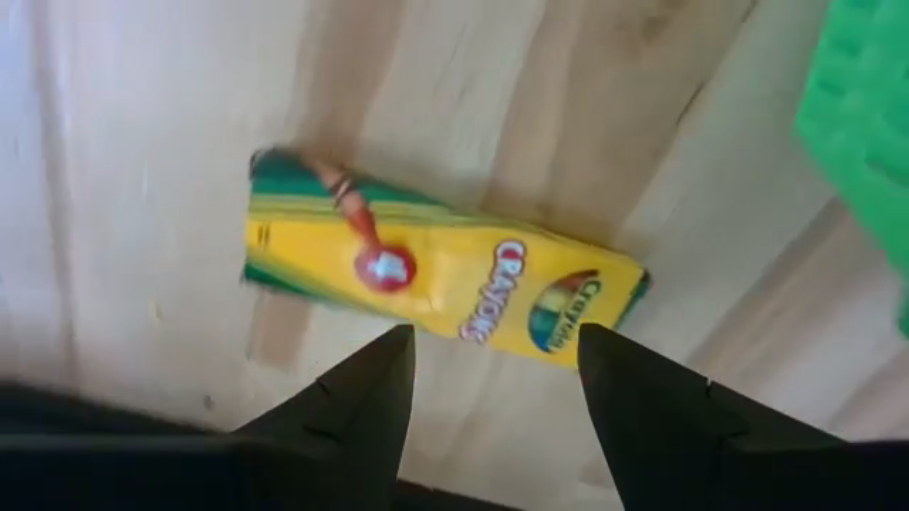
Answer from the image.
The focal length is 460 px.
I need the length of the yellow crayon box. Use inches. Looks like 3.8 inches.
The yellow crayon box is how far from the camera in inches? Close to 4.3 inches.
